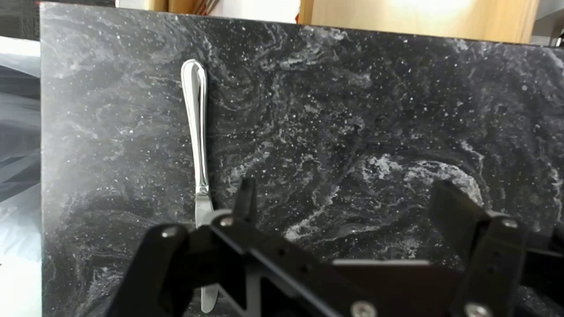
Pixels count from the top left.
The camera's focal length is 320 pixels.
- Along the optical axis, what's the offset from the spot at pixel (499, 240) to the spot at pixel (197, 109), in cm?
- around 17.2 cm
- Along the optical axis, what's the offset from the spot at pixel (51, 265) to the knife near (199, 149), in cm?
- around -5.6 cm
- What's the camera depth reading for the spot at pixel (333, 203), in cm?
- around 26.8 cm
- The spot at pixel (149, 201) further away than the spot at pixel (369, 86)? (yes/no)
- yes
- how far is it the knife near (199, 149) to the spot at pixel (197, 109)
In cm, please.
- around 3.4 cm
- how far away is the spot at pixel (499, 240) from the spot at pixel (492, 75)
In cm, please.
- around 17.9 cm
